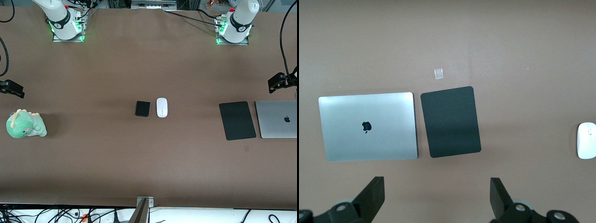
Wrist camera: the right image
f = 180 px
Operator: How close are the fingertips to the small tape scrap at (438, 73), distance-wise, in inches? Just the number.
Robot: 16.6
